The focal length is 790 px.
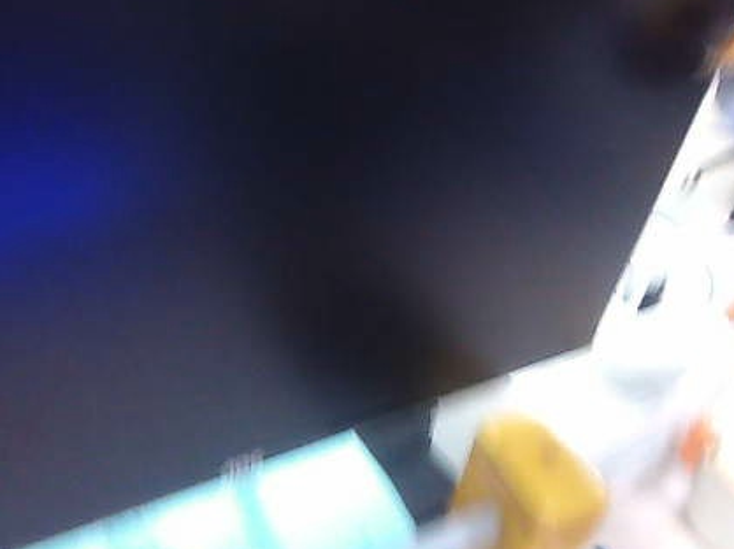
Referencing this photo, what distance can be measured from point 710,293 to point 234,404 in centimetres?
53.2

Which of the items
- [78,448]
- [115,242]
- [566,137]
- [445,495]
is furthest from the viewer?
[445,495]

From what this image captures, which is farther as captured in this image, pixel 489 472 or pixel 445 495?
pixel 445 495

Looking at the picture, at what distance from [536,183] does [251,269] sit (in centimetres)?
15.1

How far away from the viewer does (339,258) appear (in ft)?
1.115

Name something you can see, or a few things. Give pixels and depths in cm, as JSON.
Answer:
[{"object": "tin", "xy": [524, 518], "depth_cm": 50.7}]

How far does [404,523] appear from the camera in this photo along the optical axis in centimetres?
50.1

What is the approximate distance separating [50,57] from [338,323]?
0.185 m

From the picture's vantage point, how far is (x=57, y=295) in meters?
0.273

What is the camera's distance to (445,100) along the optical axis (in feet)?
1.038

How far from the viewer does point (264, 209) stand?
0.299m

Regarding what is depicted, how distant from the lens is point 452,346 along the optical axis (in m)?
0.435

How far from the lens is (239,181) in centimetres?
28.4

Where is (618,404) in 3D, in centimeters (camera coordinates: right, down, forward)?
(18.5, 9.5, 59.8)

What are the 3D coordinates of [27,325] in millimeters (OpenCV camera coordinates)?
(-117, 17, 274)

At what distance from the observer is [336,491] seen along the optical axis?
510 mm

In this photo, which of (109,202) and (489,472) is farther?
(489,472)

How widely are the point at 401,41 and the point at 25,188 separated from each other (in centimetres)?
13.8
